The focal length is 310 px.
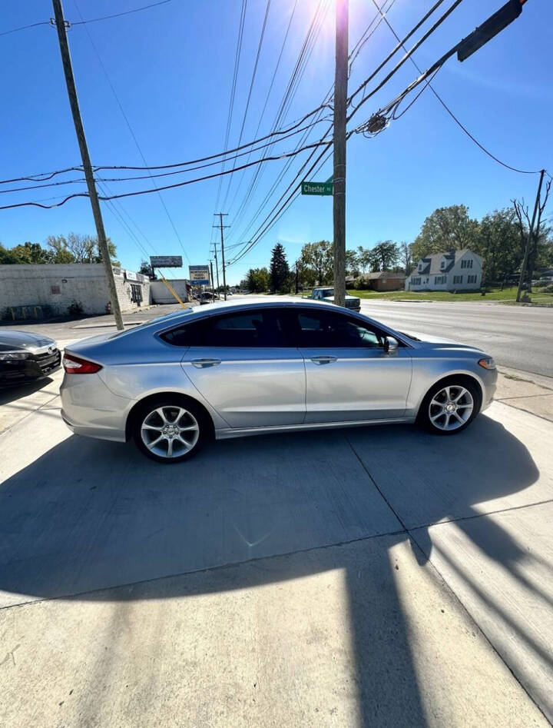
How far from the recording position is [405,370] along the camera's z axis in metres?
3.22

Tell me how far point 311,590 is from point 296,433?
6.05 feet

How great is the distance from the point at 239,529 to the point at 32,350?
195 inches

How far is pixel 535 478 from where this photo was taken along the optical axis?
2719mm

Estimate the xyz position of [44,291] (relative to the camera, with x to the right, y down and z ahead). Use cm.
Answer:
(-1770, -550, 2378)

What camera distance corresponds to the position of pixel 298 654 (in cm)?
147

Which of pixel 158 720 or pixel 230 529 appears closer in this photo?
pixel 158 720

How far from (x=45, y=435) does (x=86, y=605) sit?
266 centimetres

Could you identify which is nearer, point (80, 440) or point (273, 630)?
point (273, 630)

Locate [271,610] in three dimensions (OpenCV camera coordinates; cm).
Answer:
(-3, 132, 167)

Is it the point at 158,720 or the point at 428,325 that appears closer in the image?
the point at 158,720

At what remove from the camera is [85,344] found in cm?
300

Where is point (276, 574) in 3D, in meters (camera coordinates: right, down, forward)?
(0.00, 1.26, 1.87)

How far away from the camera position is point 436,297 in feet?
135

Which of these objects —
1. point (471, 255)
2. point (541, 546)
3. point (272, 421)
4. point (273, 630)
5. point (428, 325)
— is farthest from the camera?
point (471, 255)

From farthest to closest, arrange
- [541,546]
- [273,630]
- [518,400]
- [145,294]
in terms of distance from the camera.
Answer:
1. [145,294]
2. [518,400]
3. [541,546]
4. [273,630]

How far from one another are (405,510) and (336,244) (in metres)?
5.31

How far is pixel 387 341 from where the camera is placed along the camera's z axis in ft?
10.3

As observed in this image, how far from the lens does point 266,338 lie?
10.1ft

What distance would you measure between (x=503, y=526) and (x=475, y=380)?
1680mm

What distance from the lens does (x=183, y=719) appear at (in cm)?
124

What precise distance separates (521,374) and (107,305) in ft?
88.9

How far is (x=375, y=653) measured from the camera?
57.5 inches
